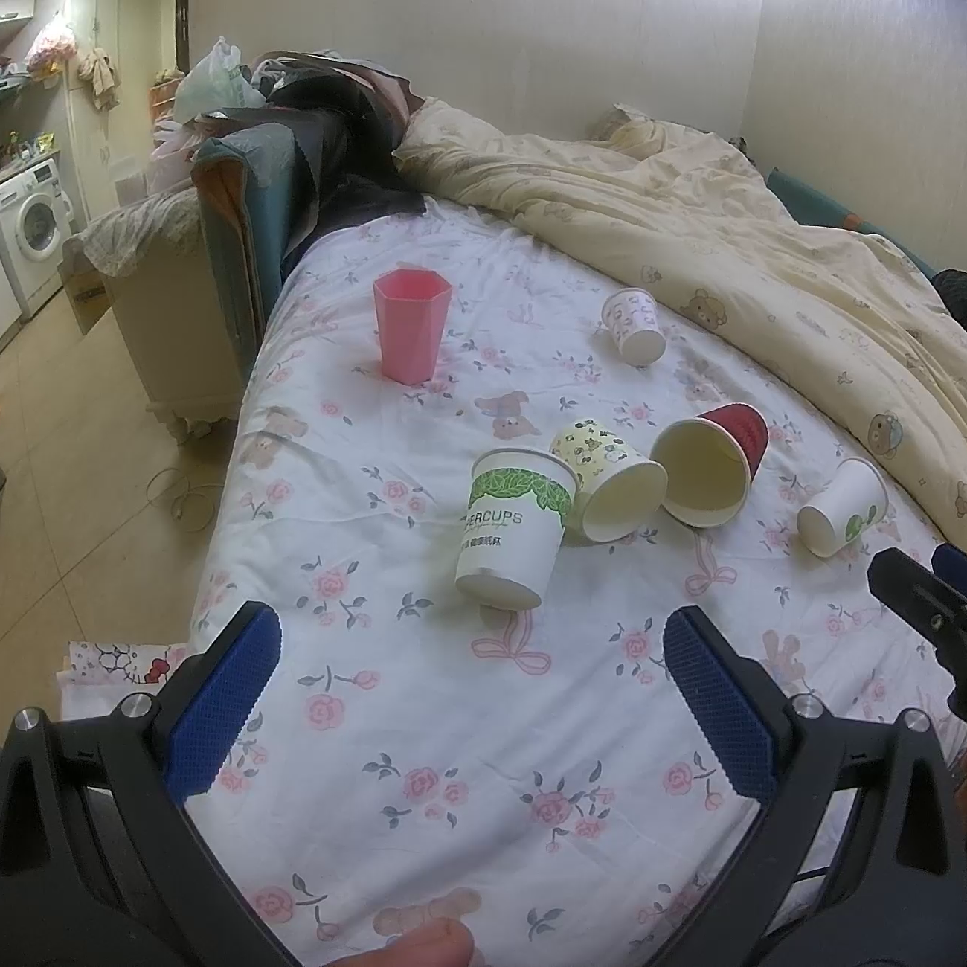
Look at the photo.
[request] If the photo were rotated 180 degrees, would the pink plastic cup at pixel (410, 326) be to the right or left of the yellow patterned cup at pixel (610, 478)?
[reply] right
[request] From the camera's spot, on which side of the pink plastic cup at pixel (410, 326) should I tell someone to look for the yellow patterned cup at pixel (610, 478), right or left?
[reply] right
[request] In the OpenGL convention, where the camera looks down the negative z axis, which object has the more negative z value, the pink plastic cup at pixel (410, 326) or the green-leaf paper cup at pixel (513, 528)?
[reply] the pink plastic cup
